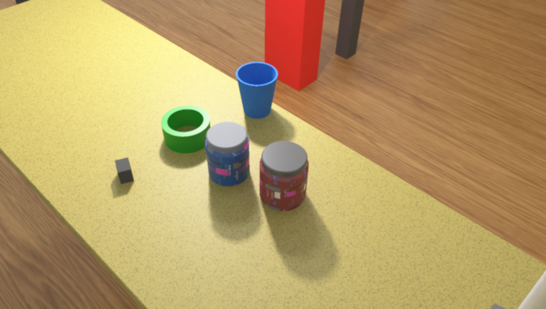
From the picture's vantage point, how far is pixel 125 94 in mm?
1098

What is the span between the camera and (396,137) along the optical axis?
7.743 ft

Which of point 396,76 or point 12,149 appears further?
point 396,76

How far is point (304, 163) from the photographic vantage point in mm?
794

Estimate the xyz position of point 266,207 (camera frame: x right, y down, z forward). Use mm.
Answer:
(-13, 99, 858)

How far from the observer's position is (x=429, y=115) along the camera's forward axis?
2494mm

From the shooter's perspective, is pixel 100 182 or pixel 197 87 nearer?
pixel 100 182

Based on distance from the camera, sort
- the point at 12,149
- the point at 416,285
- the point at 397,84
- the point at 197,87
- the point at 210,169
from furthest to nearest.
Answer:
the point at 397,84 > the point at 197,87 > the point at 12,149 > the point at 210,169 > the point at 416,285

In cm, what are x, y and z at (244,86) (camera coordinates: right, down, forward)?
(-6.1, -14.4, 97.7)

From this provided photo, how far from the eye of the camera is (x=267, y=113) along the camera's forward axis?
3.428 feet

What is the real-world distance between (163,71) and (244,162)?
44.4 centimetres

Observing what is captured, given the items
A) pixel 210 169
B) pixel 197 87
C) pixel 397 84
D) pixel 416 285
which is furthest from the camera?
pixel 397 84

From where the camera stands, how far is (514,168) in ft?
7.267

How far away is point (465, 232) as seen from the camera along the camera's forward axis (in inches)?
32.48

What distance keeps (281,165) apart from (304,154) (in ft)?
0.164

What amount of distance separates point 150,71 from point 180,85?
104 mm

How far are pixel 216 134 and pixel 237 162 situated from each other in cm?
6.6

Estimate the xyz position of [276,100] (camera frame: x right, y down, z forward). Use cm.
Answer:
(2.0, -30.4, 256.7)

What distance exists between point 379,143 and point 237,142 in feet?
5.278

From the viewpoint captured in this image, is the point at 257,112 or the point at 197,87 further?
the point at 197,87

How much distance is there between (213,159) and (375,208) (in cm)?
31.5

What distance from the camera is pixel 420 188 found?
6.914 ft

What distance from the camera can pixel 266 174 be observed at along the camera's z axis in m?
0.798
